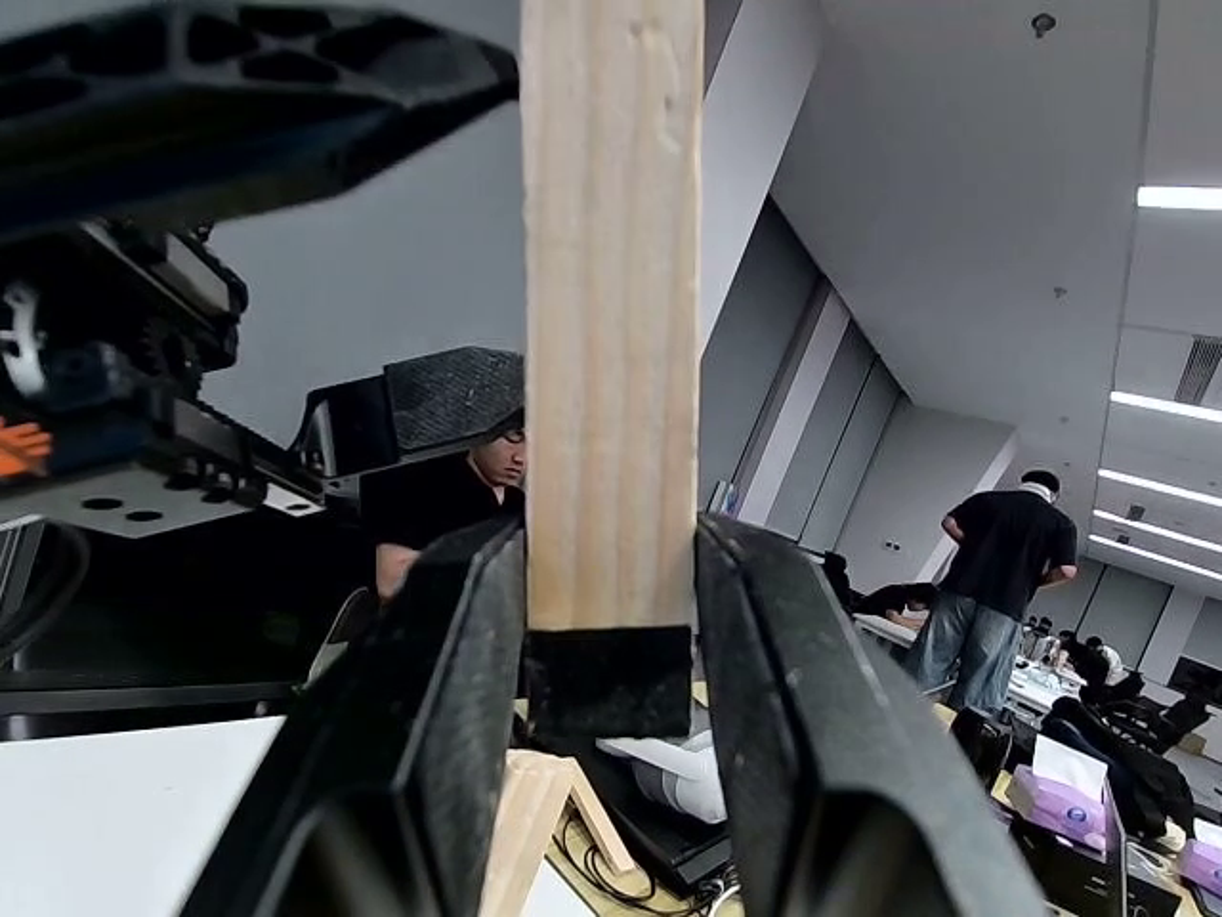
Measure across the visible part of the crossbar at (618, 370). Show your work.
Actual span ≈ 2.8 cm
Endpoints: (527, 370), (697, 370)
Span in the image = 697 − 527 = 170 px
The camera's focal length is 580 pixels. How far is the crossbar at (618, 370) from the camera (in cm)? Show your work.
Depth = focal length × actual span ÷ span in the image = 580 × 2.8 ÷ 170 = 9.6 cm
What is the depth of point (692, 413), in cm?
9.5
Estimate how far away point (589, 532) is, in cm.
9.6
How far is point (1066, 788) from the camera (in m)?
0.937
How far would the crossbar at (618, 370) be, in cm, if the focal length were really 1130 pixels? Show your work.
Depth = focal length × actual span ÷ span in the image = 1130 × 2.8 ÷ 170 = 18.6 cm
